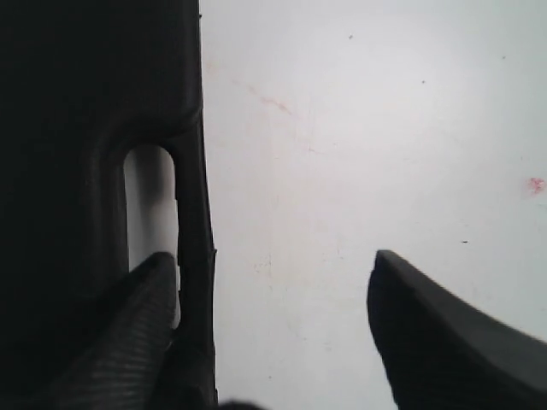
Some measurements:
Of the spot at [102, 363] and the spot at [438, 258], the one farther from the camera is the spot at [438, 258].
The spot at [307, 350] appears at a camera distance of 258 millimeters.
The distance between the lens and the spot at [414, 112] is 270 millimeters.
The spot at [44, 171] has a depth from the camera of 169 millimeters.
